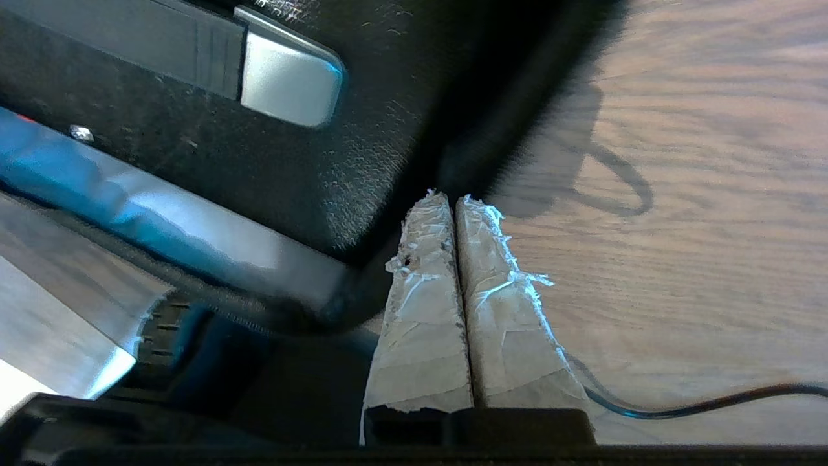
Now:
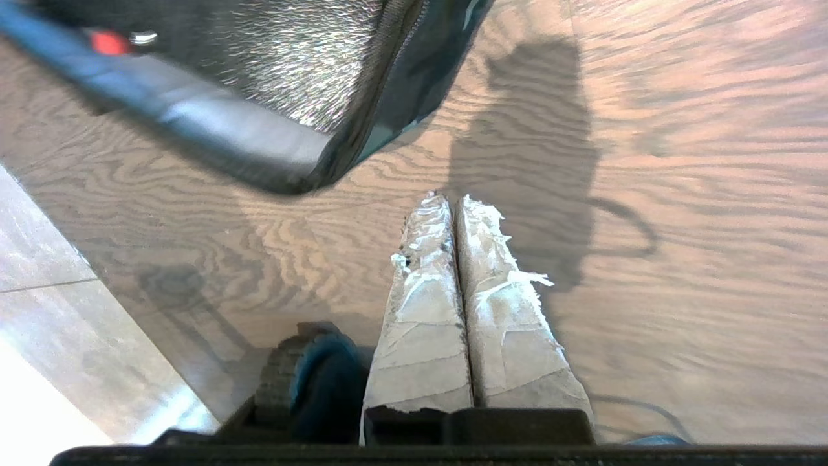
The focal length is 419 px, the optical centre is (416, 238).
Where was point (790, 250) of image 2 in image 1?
[693, 197]
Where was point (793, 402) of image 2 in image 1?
[685, 342]
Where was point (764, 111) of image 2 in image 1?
[676, 31]
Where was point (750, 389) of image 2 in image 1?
[648, 332]
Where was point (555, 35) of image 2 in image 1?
out of view
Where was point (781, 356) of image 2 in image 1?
[678, 302]
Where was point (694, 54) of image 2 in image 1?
out of view
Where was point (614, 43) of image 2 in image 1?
out of view
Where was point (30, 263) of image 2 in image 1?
out of view
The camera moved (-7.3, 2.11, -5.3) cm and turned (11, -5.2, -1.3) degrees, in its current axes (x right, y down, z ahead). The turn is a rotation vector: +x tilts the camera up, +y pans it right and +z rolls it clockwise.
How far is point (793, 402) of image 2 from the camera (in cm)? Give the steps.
In image 1: (685, 342)
Lens distortion: small
Without the rotation = (685, 342) rotated by (-11, 5.2, 1.3) degrees = (762, 452)
Parallax in y = 452 − 402 = 50 px
Pixels from centre = 452 − 238 = 214 px
Depth = (focal length × move down − pixels from centre × move ahead) ÷ parallax = (419 × 2.11 − 214 × (-5.3)) ÷ 50 = (884.09 − (-1134.2)) ÷ 50 = 2018.29 ÷ 50 = 40.4 cm
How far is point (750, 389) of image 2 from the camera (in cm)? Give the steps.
In image 1: (648, 332)
Lens distortion: small
Without the rotation = (648, 332) rotated by (-11, 5.2, 1.3) degrees = (716, 437)
Parallax in y = 437 − 389 = 48 px
Pixels from centre = 437 − 238 = 199 px
Depth = (focal length × move down − pixels from centre × move ahead) ÷ parallax = (419 × 2.11 − 199 × (-5.3)) ÷ 48 = (884.09 − (-1054.7)) ÷ 48 = 1938.79 ÷ 48 = 40.4 cm
